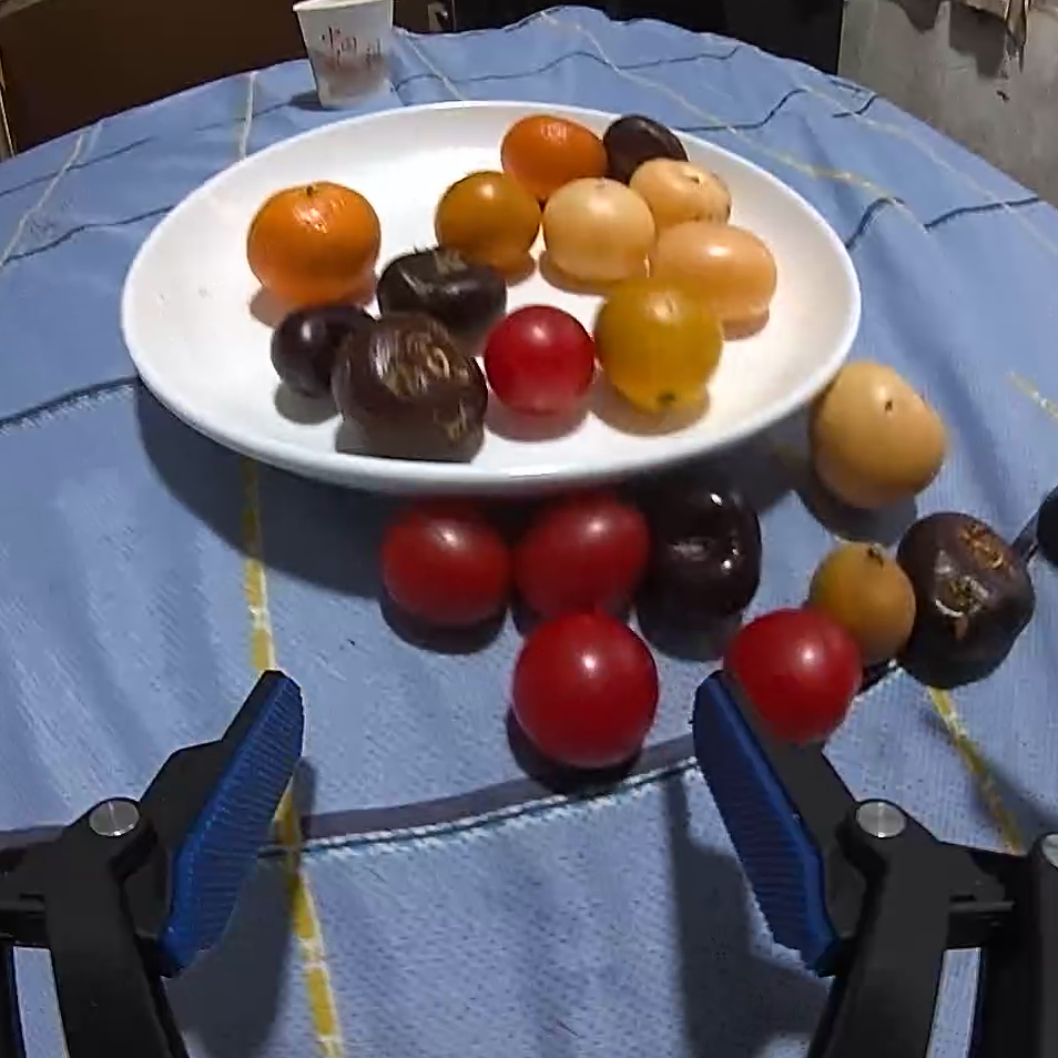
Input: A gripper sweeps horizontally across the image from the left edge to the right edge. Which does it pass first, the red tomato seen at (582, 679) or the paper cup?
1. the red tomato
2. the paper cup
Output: 2.
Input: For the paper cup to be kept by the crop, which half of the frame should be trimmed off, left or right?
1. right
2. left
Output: 1.
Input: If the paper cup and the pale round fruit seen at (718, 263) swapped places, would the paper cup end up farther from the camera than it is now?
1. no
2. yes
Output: 1.
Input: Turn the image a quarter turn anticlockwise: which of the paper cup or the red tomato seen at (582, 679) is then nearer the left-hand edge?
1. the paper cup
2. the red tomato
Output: 1.
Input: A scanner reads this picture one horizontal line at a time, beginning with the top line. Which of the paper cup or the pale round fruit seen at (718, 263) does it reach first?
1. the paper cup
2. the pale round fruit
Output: 1.
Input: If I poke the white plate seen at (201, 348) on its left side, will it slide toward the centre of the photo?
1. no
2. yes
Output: 2.
